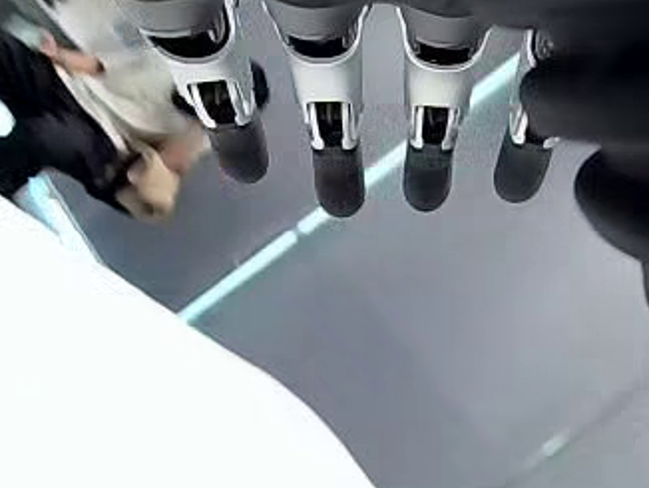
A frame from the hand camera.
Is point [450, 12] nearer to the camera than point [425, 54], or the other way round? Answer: point [450, 12]
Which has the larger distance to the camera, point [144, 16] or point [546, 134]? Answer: point [144, 16]
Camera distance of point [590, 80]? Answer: 60 millimetres
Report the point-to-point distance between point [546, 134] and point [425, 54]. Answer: 128 millimetres
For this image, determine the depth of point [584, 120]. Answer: 63 millimetres
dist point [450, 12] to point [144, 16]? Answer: 74 millimetres
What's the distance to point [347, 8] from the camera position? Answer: 153 millimetres
